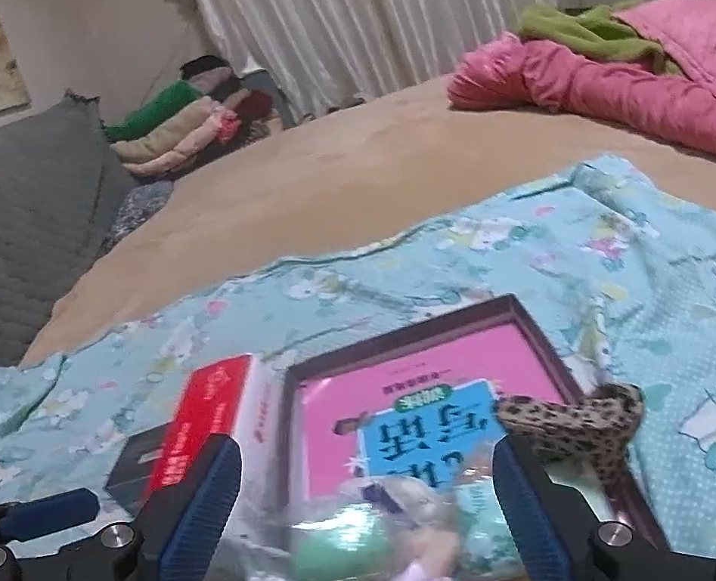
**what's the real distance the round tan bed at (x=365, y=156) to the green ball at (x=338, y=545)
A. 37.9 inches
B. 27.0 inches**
A

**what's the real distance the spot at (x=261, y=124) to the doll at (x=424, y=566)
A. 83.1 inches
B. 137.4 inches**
A

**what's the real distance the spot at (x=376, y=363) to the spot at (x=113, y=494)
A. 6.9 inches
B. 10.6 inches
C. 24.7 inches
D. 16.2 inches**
B

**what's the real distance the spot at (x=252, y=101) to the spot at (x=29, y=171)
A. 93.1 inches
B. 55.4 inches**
B

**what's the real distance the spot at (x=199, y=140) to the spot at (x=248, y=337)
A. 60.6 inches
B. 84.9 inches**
A

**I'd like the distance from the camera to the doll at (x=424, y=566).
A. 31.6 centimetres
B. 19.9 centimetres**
B

